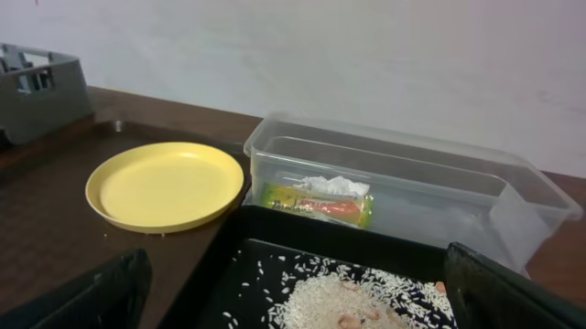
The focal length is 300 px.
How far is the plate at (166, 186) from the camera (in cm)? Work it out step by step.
Real size ≈ 18.1 cm
Edges: (86, 187), (241, 187)
Size in pixels = 241 - 86 = 155 px
Depth = focal length · real size / size in pixels = 300 · 18.1 / 155 = 35.0 cm
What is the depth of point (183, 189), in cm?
38.6
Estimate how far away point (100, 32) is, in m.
0.626
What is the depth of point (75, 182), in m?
0.380
